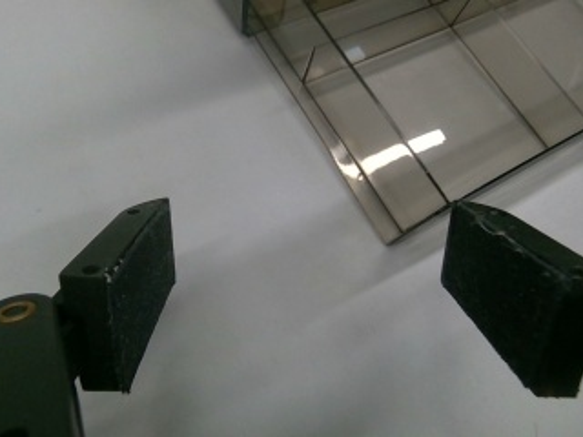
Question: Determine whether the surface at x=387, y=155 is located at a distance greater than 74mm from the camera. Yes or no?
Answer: yes

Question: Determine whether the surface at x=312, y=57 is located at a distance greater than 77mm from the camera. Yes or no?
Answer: yes

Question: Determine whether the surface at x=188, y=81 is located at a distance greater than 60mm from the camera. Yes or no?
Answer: yes

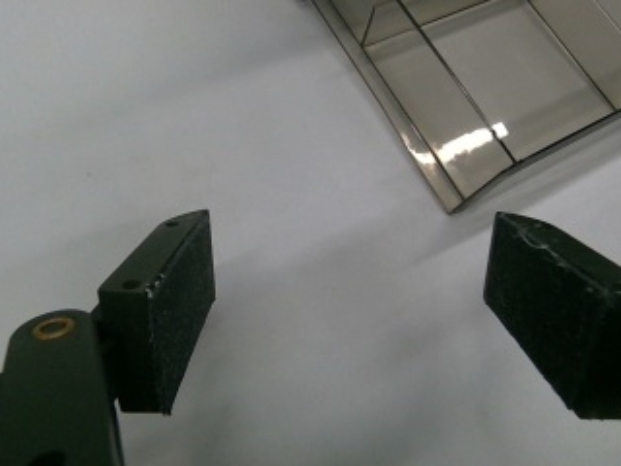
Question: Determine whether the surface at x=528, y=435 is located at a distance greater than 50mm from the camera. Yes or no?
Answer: yes

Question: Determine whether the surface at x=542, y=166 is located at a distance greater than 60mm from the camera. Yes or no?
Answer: yes

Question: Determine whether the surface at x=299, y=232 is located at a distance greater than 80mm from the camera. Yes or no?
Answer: yes

